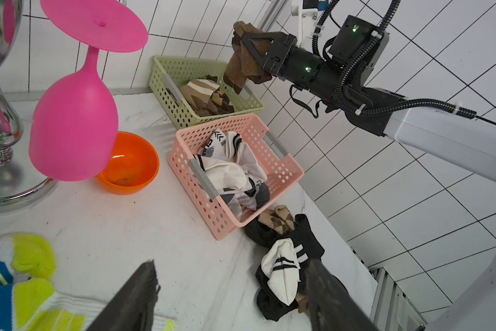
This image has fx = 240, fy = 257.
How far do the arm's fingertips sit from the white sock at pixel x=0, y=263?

32.9 cm

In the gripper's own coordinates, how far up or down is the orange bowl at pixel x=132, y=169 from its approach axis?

16.2 cm down

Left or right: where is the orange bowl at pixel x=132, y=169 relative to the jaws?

Left

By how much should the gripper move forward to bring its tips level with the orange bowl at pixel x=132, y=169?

30.3 cm

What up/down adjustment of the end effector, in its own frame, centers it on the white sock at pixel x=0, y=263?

16.1 cm down

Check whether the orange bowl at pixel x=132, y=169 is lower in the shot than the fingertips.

No

